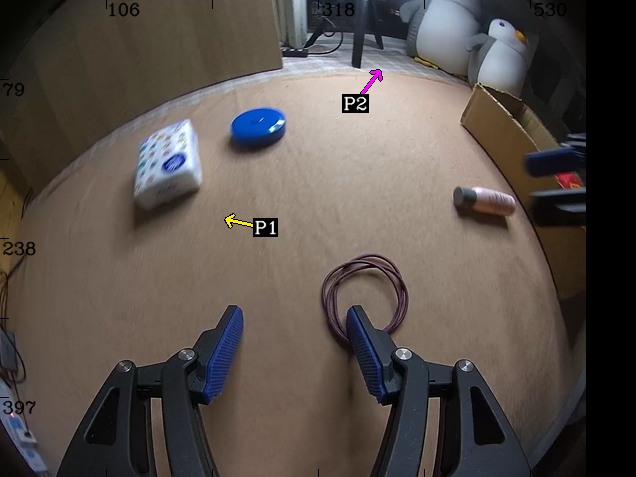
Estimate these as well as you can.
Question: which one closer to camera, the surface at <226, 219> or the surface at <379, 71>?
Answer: The surface at <226, 219>.

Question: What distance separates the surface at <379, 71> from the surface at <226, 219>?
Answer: 33.1 centimetres.

